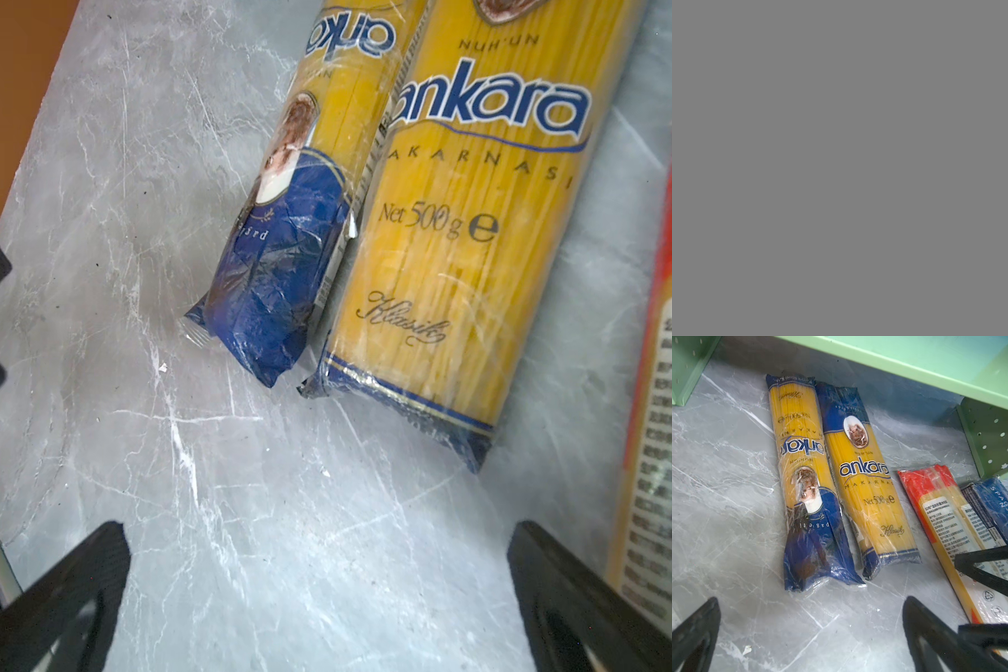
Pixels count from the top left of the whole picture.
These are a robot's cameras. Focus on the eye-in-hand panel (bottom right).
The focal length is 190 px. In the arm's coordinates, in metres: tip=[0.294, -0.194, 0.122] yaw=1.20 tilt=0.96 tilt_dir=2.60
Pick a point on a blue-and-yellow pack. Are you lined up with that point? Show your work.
Blue-and-yellow pack: at (805, 510)
Spot straight below the gripper: (784, 606)
Offset right in the image ≈ 0.013 m
Offset up in the image ≈ 0.083 m
Image right, in the arm's axes = (cos(yaw), sin(yaw)) = (cos(1.20), sin(1.20)) = (0.362, 0.932)
Image up, in the arm's axes = (-sin(yaw), cos(yaw)) = (-0.932, 0.362)
Move = offset right * image right + offset up * image up = 0.013 * (0.362, 0.932) + 0.083 * (-0.932, 0.362) = (-0.073, 0.042) m
Goal = tip + move = (0.294, -0.194) + (-0.073, 0.042) = (0.221, -0.152) m
Length of the move = sqrt((-0.073)^2 + 0.042^2) = 0.084 m
Lined up (within 0.02 m)? 0.084 >= 0.02, so no
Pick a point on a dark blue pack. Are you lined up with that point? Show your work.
Dark blue pack: at (1004, 507)
Spot straight below the gripper: (784, 606)
Offset right in the image ≈ 0.290 m
Offset up in the image ≈ 0.110 m
Image right, in the arm's axes = (cos(yaw), sin(yaw)) = (cos(1.20), sin(1.20)) = (0.362, 0.932)
Image up, in the arm's axes = (-sin(yaw), cos(yaw)) = (-0.932, 0.362)
Move = offset right * image right + offset up * image up = 0.290 * (0.362, 0.932) + 0.110 * (-0.932, 0.362) = (0.002, 0.310) m
Goal = tip + move = (0.294, -0.194) + (0.002, 0.310) = (0.296, 0.116) m
Length of the move = sqrt(0.002^2 + 0.310^2) = 0.310 m
Lined up (within 0.02 m)? 0.310 >= 0.02, so no
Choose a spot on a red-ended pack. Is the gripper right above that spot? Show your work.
Red-ended pack: at (940, 516)
Spot straight below the gripper: (784, 606)
Offset right in the image ≈ 0.191 m
Offset up in the image ≈ 0.095 m
Image right, in the arm's axes = (cos(yaw), sin(yaw)) = (cos(1.20), sin(1.20)) = (0.362, 0.932)
Image up, in the arm's axes = (-sin(yaw), cos(yaw)) = (-0.932, 0.362)
Move = offset right * image right + offset up * image up = 0.191 * (0.362, 0.932) + 0.095 * (-0.932, 0.362) = (-0.019, 0.212) m
Goal = tip + move = (0.294, -0.194) + (-0.019, 0.212) = (0.275, 0.018) m
Length of the move = sqrt((-0.019)^2 + 0.212^2) = 0.213 m
Lined up (within 0.02 m)? 0.213 >= 0.02, so no
